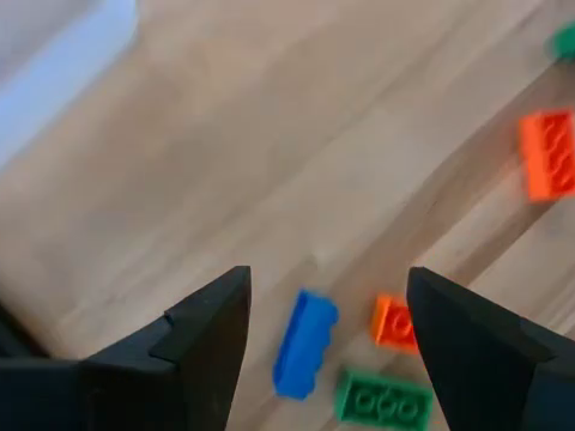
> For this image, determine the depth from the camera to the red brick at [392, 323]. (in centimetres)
The camera is 26.8 cm from the red brick at [392, 323].
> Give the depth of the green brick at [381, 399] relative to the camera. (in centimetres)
Approximately 26.9 cm.
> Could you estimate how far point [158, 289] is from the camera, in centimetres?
I'd estimate 27.3 cm.
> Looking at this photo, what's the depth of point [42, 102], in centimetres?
It's about 25.6 cm away.
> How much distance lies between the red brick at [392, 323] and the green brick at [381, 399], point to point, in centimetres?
roughly 5.4 cm
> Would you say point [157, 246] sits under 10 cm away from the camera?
no
